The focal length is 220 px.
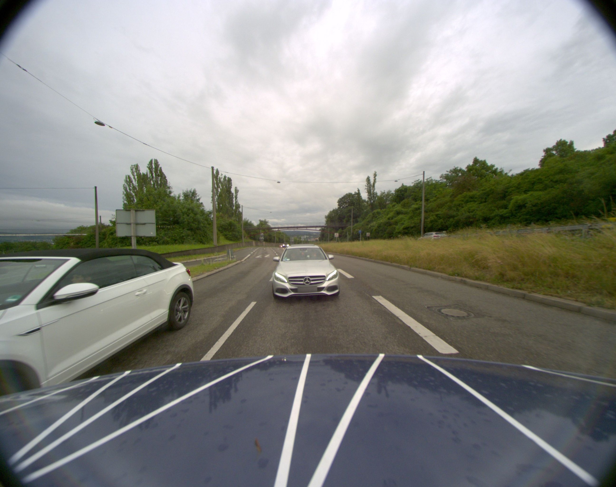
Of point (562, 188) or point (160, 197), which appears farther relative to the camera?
point (160, 197)

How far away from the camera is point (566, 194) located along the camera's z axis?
62.9 feet

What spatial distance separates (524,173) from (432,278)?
3716 cm

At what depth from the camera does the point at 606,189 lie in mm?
16798

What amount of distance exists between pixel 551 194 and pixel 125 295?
1253 inches

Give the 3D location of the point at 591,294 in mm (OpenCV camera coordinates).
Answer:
(5971, 1031, 4577)

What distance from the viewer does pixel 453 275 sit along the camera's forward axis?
26.3 feet

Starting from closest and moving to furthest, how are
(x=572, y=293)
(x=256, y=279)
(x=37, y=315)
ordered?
(x=37, y=315), (x=572, y=293), (x=256, y=279)

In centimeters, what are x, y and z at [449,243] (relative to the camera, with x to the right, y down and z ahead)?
(704, -10, 1082)

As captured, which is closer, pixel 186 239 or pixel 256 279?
pixel 256 279

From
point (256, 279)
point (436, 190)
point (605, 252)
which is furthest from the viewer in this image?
point (436, 190)

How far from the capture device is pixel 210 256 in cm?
2484

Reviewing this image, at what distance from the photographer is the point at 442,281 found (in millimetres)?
8062

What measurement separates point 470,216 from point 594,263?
27.5 meters

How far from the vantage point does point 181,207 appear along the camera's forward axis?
3200cm

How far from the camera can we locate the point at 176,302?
3953 millimetres

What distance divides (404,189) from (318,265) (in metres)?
75.4

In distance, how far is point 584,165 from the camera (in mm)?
22108

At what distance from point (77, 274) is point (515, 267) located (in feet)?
32.4

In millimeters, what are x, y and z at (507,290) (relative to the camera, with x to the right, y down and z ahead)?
(5377, 1206, 5864)

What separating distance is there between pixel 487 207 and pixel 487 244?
25.1 metres

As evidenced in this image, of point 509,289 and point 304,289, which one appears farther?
point 509,289

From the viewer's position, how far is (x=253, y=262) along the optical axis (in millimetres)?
18872
